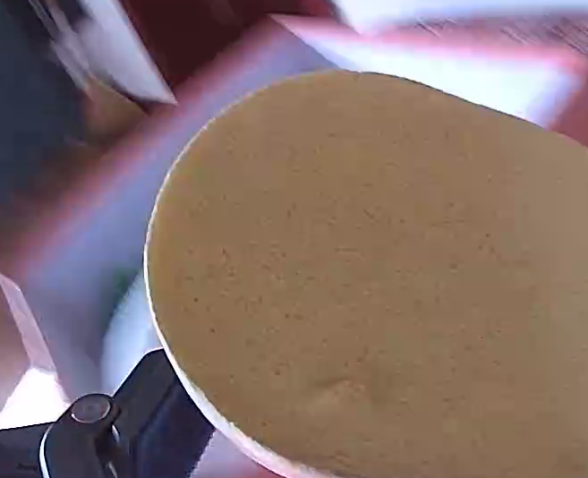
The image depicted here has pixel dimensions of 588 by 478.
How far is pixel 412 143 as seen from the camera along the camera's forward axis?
94 mm

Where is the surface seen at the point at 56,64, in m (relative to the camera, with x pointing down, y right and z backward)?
(-0.708, -1.114, -2.245)

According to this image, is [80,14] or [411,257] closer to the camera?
[411,257]

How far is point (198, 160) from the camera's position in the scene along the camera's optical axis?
9.2 cm

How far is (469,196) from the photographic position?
0.089 metres

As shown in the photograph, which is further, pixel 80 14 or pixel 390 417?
pixel 80 14

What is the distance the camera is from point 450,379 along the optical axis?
0.077 m

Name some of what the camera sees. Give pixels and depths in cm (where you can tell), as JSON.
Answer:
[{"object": "pink box", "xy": [118, 208]}, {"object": "tan oval sponge", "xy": [427, 293], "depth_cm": 8.3}]

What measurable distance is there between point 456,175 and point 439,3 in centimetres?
76.8

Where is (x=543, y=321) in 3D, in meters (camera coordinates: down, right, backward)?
(0.014, 0.038, -0.080)

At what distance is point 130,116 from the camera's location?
211.1cm

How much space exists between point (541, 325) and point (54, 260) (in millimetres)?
380

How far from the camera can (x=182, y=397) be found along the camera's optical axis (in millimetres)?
91

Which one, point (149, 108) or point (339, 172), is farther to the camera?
point (149, 108)

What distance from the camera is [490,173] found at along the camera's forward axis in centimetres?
9.1

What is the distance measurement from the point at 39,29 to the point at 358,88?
2.412 meters

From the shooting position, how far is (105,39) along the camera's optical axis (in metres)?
1.894

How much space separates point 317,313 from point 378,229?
17 mm
